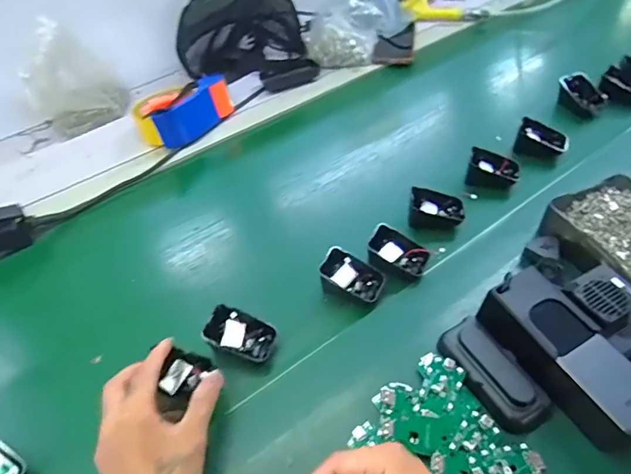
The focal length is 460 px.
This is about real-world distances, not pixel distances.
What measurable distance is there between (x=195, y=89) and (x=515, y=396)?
2.072 feet

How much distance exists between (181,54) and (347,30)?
31.1cm

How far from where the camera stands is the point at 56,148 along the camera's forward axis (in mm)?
793

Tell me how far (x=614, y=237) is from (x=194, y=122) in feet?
1.993

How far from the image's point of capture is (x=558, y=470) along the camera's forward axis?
38.9 centimetres

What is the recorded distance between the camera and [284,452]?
40.4cm

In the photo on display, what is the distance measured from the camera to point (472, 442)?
0.389m

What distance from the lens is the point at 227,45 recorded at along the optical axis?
977 mm

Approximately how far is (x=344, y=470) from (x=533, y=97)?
0.987m

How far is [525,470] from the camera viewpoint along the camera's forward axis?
0.375 metres

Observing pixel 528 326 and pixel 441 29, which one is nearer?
pixel 528 326

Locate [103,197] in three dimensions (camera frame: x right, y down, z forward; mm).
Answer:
(-319, -60, 696)

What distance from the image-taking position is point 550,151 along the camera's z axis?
0.656 meters

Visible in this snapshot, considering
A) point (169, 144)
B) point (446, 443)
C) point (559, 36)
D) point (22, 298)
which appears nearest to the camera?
point (446, 443)

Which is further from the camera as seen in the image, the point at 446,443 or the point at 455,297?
the point at 455,297

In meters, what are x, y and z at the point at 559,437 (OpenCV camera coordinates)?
(0.211, 0.174, 0.399)

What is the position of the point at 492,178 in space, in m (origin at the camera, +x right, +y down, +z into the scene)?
(0.238, -0.078, 0.619)

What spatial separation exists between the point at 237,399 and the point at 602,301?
0.357 m

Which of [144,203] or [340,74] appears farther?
[340,74]

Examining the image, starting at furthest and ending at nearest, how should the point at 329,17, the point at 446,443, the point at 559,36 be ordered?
1. the point at 559,36
2. the point at 329,17
3. the point at 446,443

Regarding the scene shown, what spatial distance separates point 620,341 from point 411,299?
0.649 ft

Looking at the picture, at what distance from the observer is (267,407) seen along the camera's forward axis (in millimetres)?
450

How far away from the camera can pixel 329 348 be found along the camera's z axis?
0.495 metres
